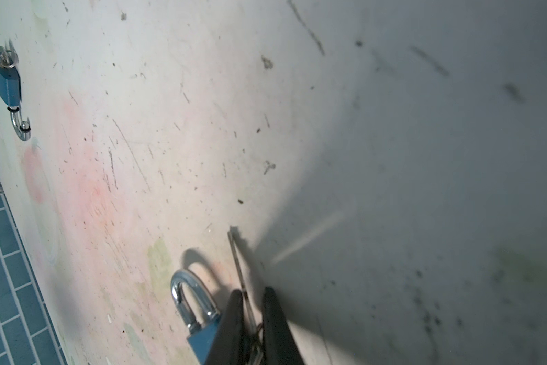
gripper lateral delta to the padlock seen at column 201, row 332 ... Left 2.2 cm
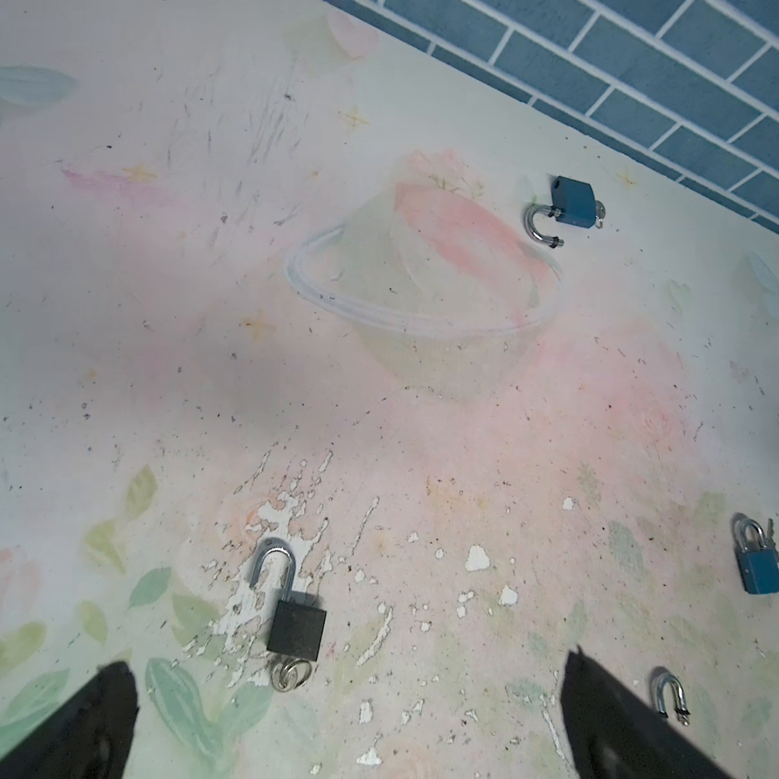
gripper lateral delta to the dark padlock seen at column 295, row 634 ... Left 2.9 cm
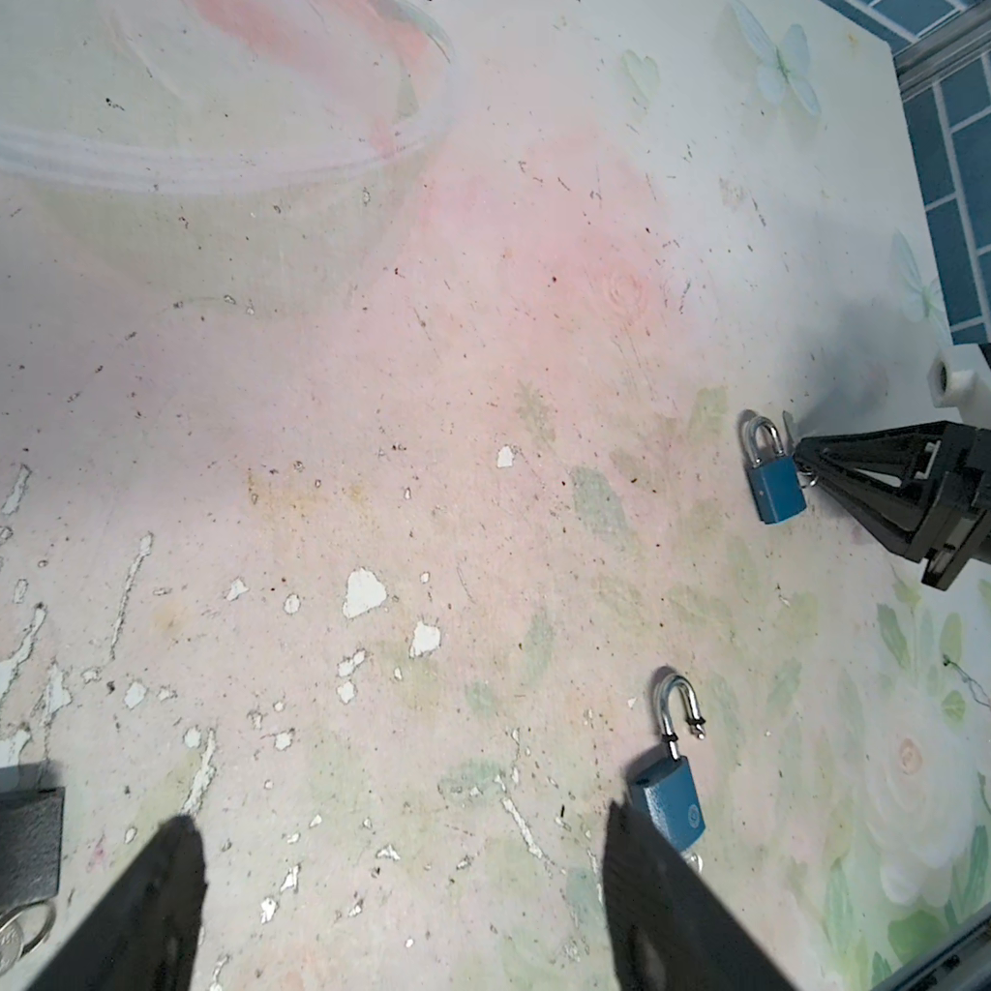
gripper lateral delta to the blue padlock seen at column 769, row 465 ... Right 24.1 cm
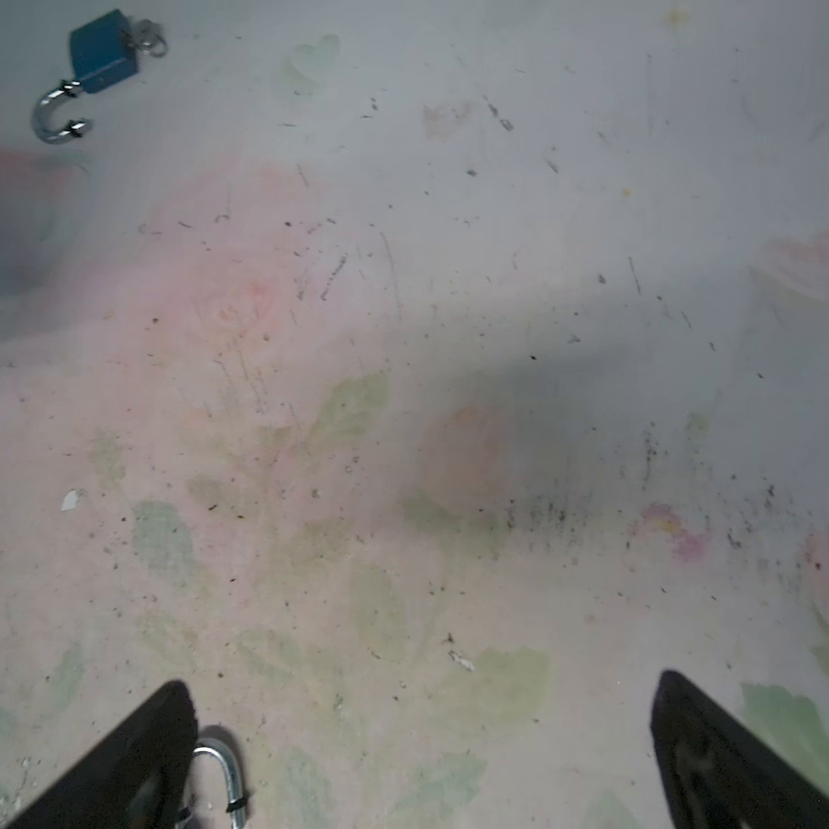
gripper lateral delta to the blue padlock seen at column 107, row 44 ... Left 20.4 cm
